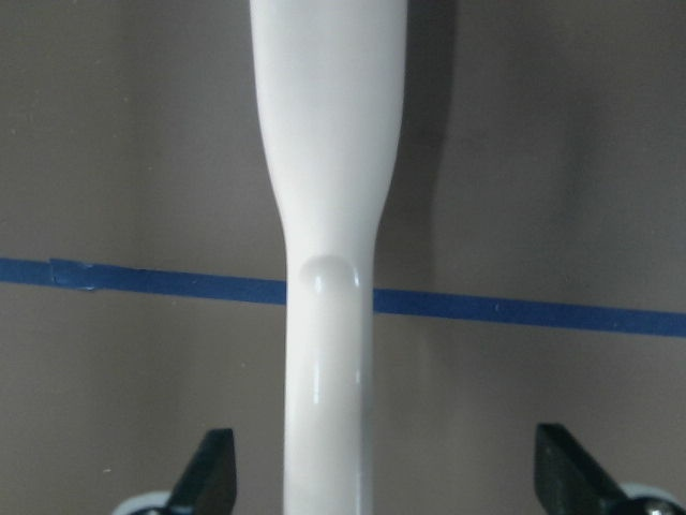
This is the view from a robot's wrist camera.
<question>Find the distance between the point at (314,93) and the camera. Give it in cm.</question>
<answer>Roughly 11.9 cm.</answer>
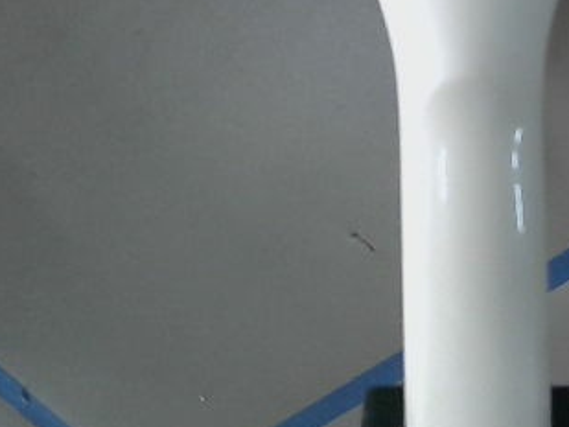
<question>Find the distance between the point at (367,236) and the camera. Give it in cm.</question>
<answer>Roughly 26.0 cm.</answer>
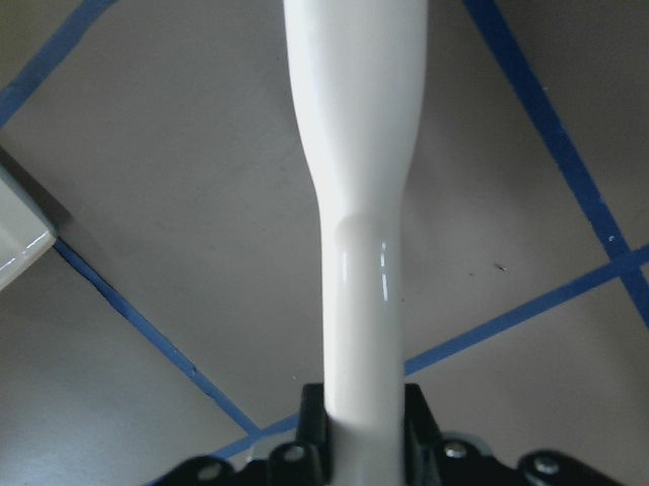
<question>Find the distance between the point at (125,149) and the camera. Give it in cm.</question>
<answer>Roughly 22.7 cm.</answer>
